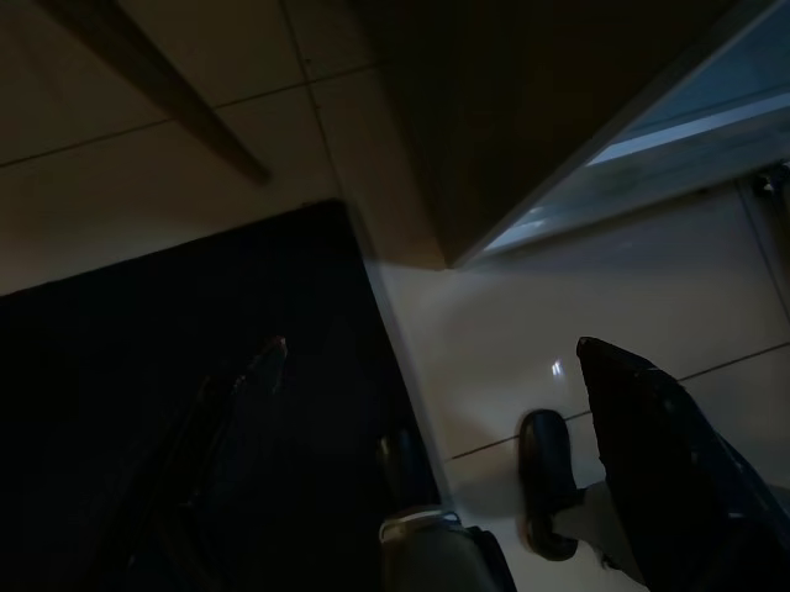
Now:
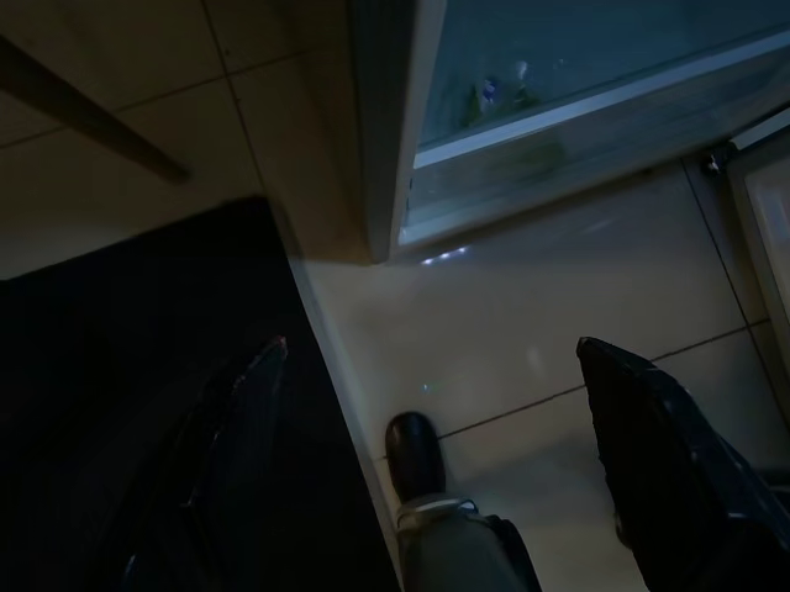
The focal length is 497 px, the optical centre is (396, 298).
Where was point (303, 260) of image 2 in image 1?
[378, 264]
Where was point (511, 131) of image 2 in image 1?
[632, 146]
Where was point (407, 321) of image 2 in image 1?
[478, 326]
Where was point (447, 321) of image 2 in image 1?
[515, 327]
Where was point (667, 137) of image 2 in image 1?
[732, 159]
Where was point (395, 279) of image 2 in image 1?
[467, 285]
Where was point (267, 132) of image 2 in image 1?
[345, 139]
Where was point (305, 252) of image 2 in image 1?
[381, 256]
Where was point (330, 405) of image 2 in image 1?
[401, 405]
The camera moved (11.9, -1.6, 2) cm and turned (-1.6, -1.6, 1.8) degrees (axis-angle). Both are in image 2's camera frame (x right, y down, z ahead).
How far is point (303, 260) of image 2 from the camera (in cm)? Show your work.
In image 1: (378, 264)
Lens distortion: small
With the camera's turn undone = (378, 264) rotated by (1.6, 1.6, -1.8) degrees = (391, 250)
Shift in x = 391 - 303 = 88 px
Pixels from centre = 391 - 396 = -5 px
Depth = (focal length * move right - pixels from centre * move ahead) / shift = (497 * 11.9 - (-5) * 2) / 88 = (5914.3 - (-10)) / 88 = 5924.3 / 88 = 67.3 cm
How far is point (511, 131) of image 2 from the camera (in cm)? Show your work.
In image 1: (632, 146)
Lens distortion: small
With the camera's turn undone = (632, 146) rotated by (1.6, 1.6, -1.8) degrees = (646, 121)
Shift in x = 646 - 511 = 135 px
Pixels from centre = 646 - 396 = 250 px
Depth = (focal length * move right - pixels from centre * move ahead) / shift = (497 * 11.9 - 250 * 2) / 135 = (5914.3 - 500) / 135 = 5414.3 / 135 = 40.1 cm
